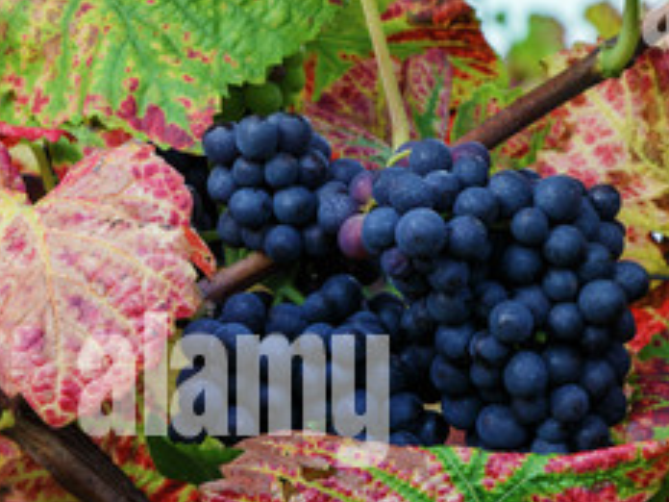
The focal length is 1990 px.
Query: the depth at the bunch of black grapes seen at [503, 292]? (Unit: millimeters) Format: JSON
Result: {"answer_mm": 649}
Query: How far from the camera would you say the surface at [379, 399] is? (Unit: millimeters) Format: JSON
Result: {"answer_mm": 671}
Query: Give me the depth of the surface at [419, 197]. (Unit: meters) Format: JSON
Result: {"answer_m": 0.637}
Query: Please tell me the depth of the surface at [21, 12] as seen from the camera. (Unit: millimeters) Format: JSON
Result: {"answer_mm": 743}
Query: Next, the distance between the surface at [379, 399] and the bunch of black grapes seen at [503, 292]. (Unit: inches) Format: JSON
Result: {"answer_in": 2.2}
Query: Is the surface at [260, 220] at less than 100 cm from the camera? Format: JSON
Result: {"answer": true}
